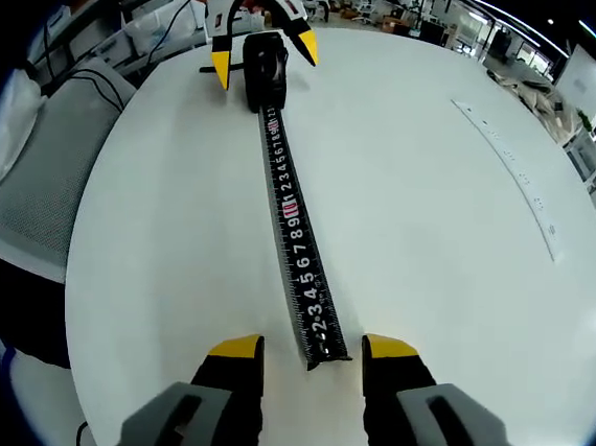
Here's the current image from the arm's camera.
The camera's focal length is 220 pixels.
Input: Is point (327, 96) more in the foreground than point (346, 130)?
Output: no
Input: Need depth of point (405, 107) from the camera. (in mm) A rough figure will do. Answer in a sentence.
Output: Point (405, 107) lies at roughly 236 millimetres from the camera.
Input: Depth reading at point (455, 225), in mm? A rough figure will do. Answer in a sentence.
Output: The depth of point (455, 225) is 157 millimetres.
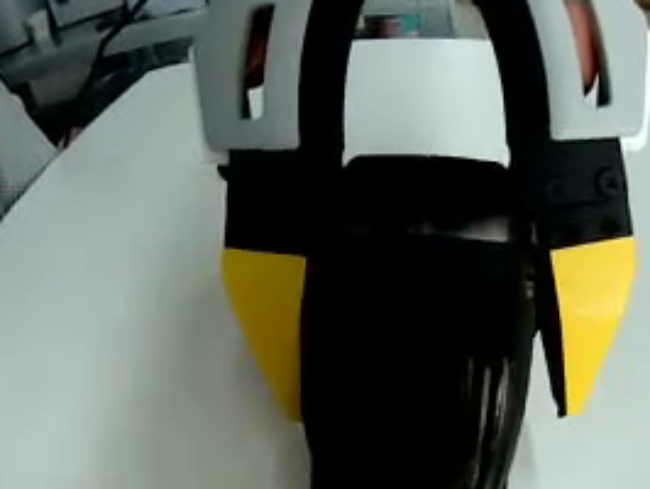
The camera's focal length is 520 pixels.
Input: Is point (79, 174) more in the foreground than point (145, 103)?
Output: yes
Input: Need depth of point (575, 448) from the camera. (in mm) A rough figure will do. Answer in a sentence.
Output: Point (575, 448) lies at roughly 136 millimetres from the camera.
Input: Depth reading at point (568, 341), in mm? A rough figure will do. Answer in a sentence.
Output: The depth of point (568, 341) is 108 millimetres.
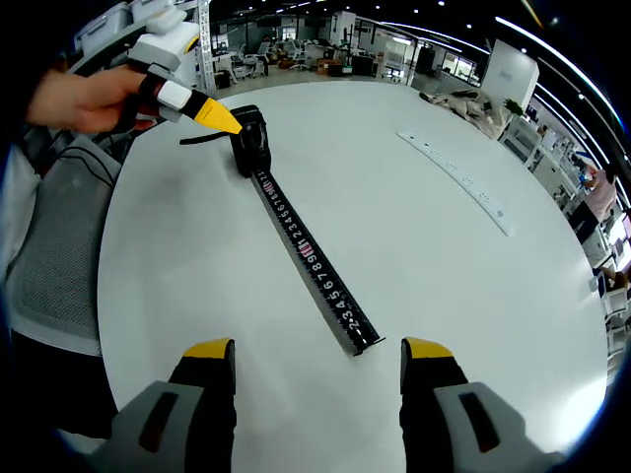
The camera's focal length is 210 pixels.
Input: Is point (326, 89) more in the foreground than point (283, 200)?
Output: no
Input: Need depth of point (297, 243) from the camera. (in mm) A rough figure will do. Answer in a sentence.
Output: Point (297, 243) lies at roughly 198 millimetres from the camera.
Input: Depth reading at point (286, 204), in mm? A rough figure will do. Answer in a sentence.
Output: The depth of point (286, 204) is 220 millimetres.
